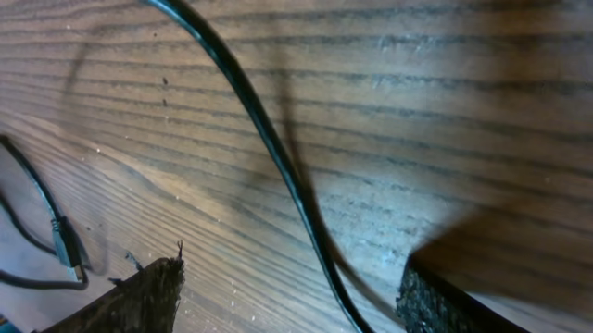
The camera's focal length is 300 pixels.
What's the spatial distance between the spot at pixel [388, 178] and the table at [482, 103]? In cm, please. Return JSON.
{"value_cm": 3.1}
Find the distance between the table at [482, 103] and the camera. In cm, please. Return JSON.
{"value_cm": 7.1}
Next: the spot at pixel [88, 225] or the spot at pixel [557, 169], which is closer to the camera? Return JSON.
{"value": "spot at pixel [557, 169]"}
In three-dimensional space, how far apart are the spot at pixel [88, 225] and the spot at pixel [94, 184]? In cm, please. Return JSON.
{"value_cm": 4.4}
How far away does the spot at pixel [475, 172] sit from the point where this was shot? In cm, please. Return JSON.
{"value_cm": 7.7}
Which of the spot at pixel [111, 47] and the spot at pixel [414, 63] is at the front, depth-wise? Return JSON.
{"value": "spot at pixel [414, 63]"}
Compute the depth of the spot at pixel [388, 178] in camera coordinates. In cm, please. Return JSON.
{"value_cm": 8.9}
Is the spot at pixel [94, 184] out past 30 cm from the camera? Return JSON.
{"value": false}
